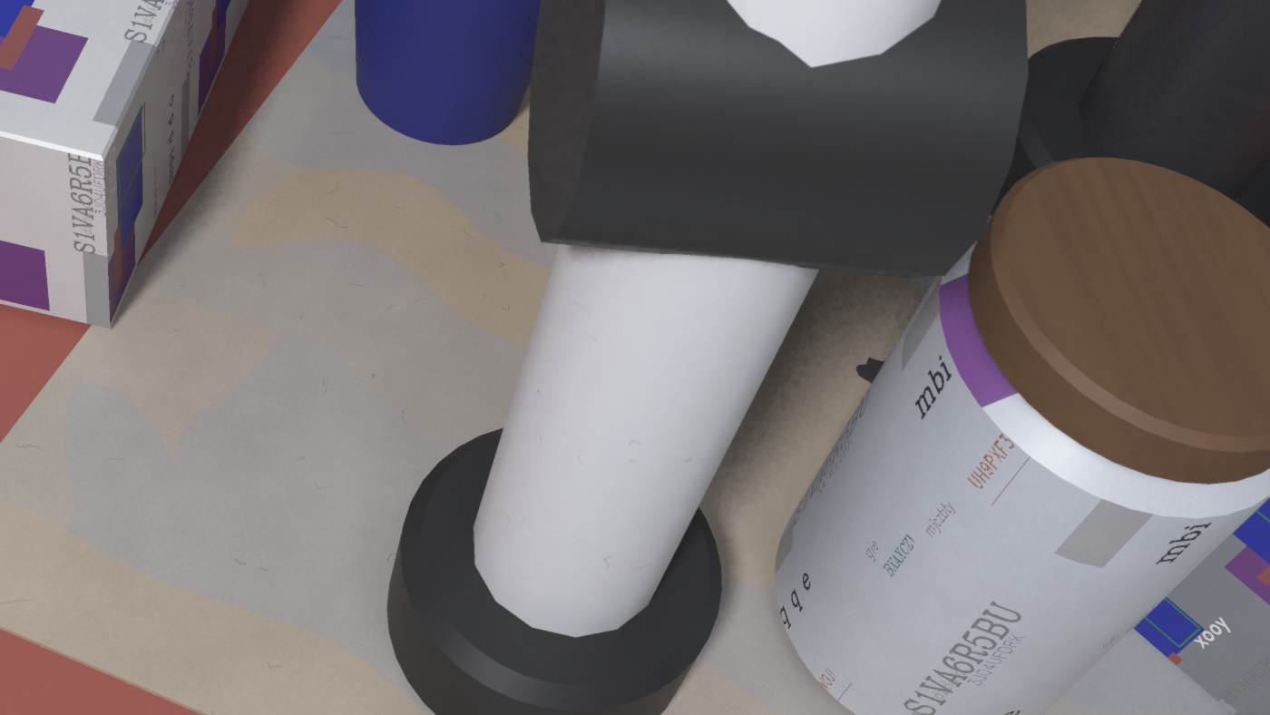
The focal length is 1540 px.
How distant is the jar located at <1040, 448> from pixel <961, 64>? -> Around 0.101 meters.
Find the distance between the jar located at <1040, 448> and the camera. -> Maybe 0.293 meters.
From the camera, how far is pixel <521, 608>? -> About 0.334 meters.
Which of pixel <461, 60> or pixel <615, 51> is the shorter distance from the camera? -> Pixel <615, 51> sits closer.
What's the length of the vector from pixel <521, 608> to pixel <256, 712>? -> The distance is about 0.067 meters.
